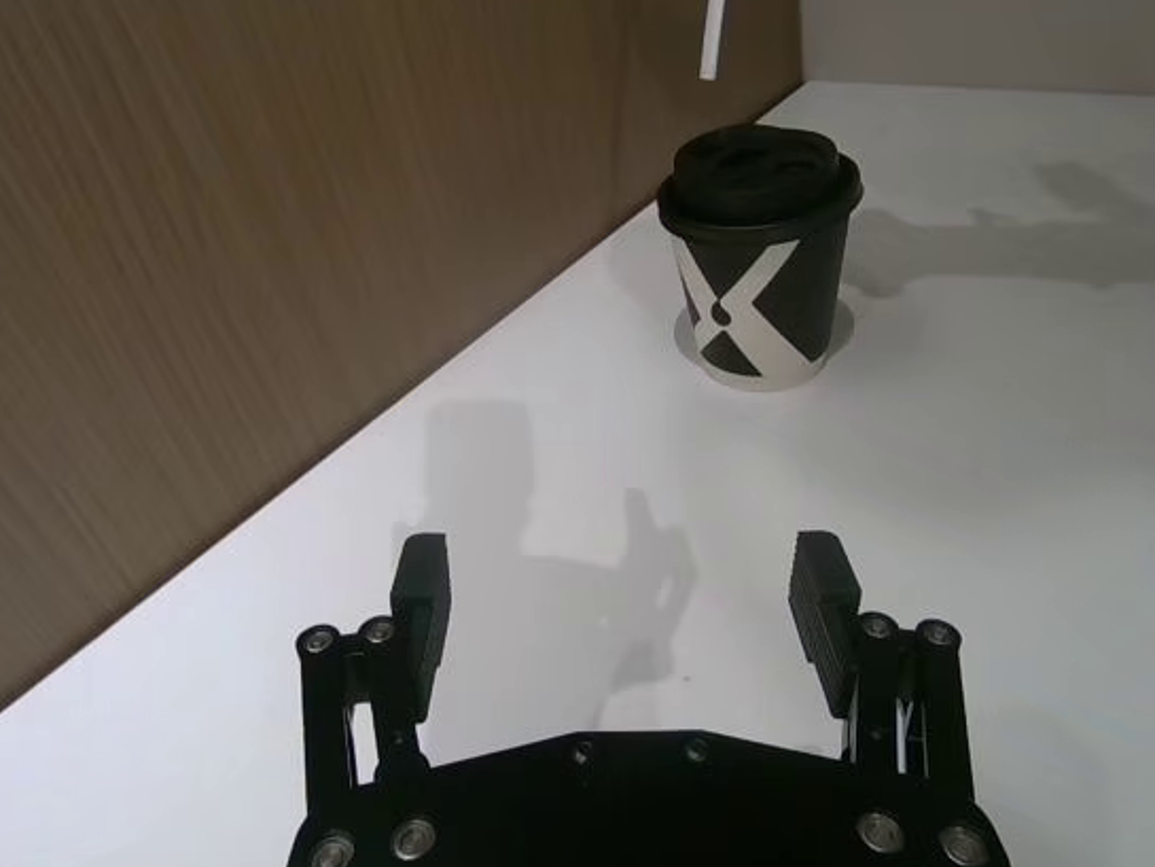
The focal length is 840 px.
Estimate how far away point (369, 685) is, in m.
0.151
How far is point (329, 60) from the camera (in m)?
0.376
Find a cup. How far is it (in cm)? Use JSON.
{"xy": [759, 200], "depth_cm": 34.7}
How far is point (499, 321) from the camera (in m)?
0.512
